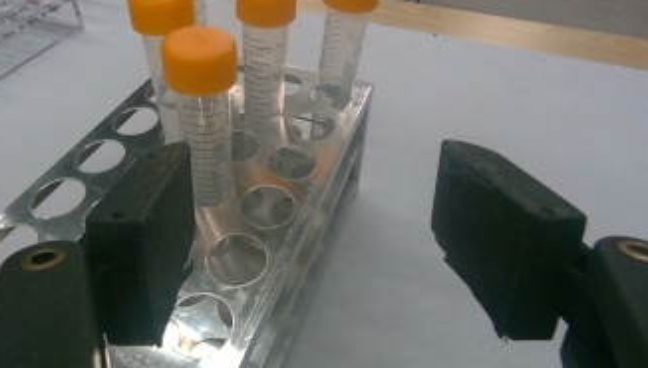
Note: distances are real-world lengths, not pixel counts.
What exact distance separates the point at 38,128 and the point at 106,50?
4.03 inches

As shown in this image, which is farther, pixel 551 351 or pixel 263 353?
pixel 551 351

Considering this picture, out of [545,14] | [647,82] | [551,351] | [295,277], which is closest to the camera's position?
[295,277]

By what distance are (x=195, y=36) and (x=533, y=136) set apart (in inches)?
9.82

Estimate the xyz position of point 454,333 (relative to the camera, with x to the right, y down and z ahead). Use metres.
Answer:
(0.058, 0.068, 0.203)

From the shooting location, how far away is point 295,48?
363mm

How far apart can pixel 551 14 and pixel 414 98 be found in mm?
1972

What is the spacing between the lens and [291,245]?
5.42 inches

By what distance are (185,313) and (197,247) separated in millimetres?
22

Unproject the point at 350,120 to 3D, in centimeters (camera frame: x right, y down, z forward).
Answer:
(1.1, -2.7, 18.4)

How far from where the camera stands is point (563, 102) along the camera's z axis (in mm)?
324

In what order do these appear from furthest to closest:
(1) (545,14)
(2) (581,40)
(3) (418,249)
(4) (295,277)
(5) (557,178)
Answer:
(1) (545,14), (2) (581,40), (5) (557,178), (3) (418,249), (4) (295,277)

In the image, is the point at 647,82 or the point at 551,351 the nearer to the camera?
the point at 551,351

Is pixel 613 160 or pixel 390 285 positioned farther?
pixel 613 160

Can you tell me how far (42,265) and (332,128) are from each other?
129mm

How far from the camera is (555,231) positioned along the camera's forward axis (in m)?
0.07

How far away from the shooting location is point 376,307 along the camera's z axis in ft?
0.68

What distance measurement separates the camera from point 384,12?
0.46 metres

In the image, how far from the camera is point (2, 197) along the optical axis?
0.776 ft

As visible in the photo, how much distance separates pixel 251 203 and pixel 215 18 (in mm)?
304

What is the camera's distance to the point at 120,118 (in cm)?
17.6

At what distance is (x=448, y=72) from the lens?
1.138 ft

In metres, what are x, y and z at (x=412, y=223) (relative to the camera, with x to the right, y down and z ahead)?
(0.048, 0.022, 0.243)
